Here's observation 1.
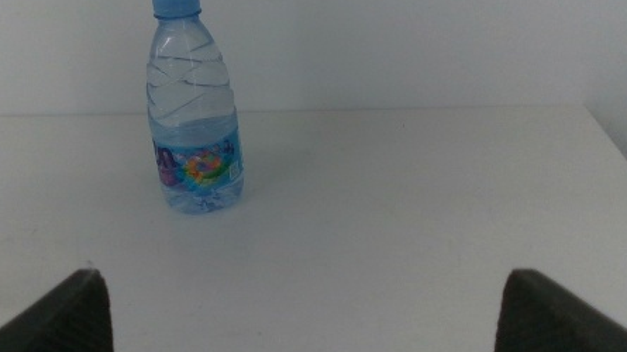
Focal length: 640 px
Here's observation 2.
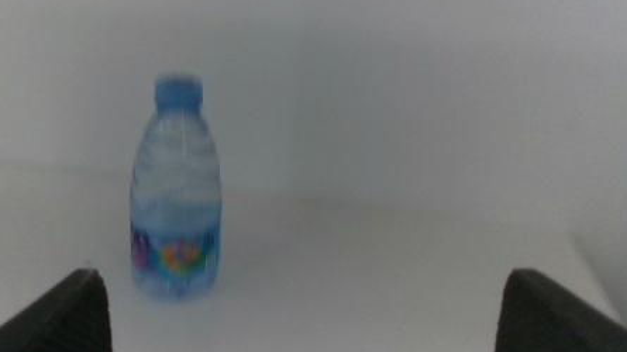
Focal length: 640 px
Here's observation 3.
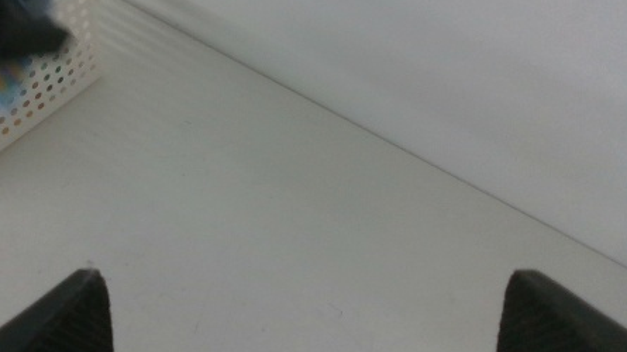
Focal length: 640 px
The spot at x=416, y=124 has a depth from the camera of 27.6 inches.
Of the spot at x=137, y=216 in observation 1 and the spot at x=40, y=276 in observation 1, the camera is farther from the spot at x=137, y=216 in observation 1.
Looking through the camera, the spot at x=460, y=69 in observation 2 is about 23.1 inches away.
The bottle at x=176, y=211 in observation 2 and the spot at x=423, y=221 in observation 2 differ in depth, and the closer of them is the bottle at x=176, y=211 in observation 2.
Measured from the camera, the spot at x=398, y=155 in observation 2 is 24.6 inches away.
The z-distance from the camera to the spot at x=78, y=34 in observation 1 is 24.4 inches.
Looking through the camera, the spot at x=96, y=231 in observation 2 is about 21.3 inches away.
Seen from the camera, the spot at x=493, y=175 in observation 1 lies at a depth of 20.8 inches.
